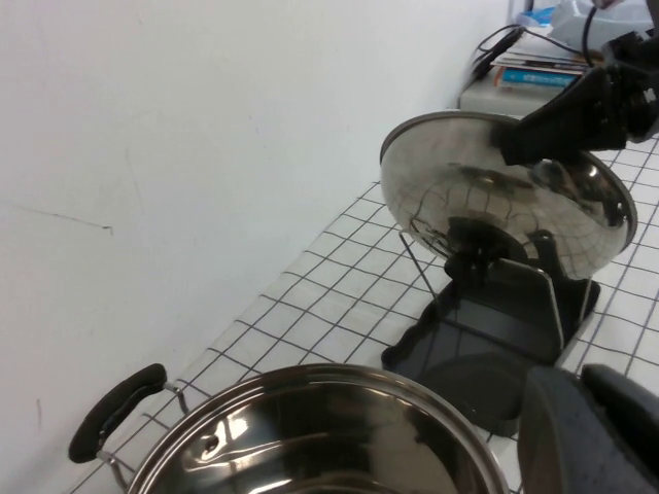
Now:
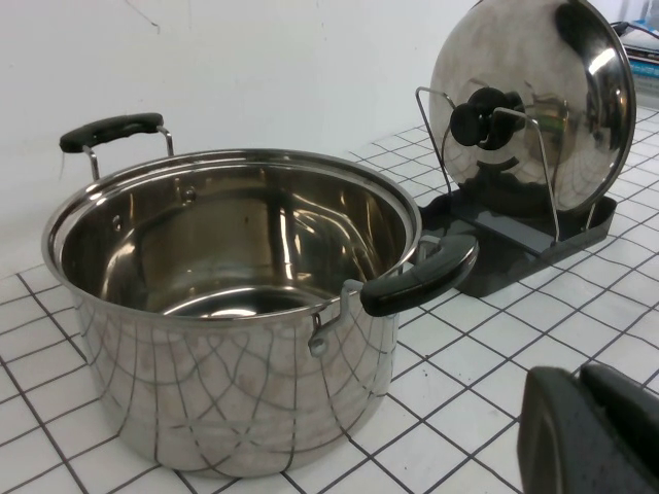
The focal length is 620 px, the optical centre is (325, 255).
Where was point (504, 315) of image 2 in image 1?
hidden
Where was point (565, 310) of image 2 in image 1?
hidden
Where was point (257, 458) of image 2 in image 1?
out of view
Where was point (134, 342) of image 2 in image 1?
out of view
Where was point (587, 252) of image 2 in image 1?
[584, 342]
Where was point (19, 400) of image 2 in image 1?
out of view
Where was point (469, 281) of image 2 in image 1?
[497, 423]
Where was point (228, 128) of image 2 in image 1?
[195, 288]
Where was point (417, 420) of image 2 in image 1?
out of view
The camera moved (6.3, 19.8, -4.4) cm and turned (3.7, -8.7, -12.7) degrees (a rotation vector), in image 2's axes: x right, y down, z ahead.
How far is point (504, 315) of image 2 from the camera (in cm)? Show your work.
Match in image 1: hidden, so can't triangulate
Estimated depth ≈ 53.7 cm
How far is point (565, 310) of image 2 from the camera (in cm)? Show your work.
Match in image 1: hidden, so can't triangulate
Estimated depth ≈ 54.6 cm
